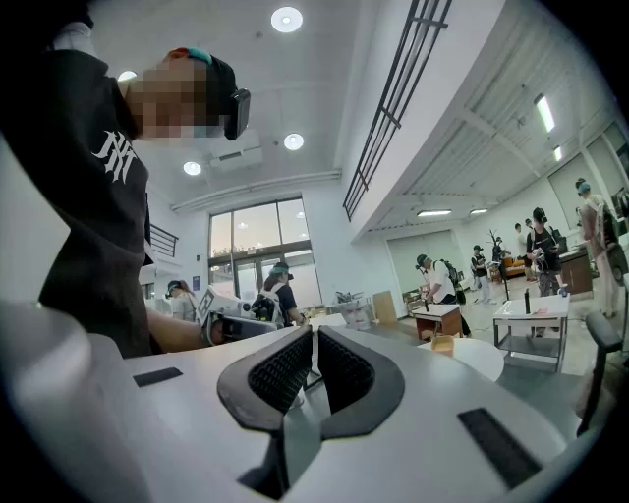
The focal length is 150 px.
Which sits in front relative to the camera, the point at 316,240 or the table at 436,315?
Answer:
table at 436,315
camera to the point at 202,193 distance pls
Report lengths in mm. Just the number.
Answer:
4160
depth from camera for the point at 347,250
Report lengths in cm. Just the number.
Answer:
436.0
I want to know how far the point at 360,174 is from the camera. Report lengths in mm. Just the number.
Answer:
3104
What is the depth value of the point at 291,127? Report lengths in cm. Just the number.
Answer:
330.5
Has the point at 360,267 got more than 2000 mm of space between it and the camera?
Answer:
yes
